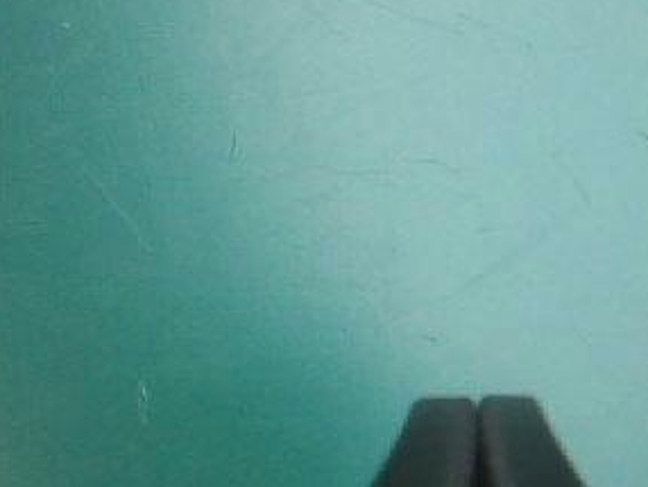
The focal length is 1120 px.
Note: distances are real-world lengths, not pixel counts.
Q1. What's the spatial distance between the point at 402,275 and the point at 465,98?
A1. 2.0 in.

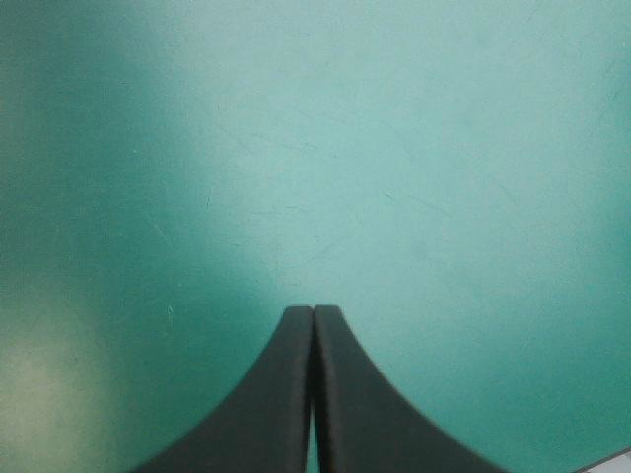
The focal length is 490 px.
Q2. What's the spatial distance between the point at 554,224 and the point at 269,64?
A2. 8.3 in.

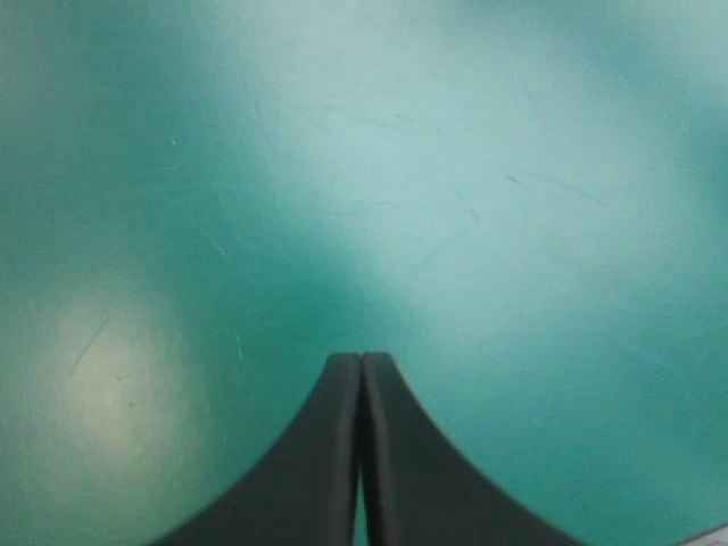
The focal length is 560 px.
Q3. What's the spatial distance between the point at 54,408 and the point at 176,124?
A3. 5.5 in.

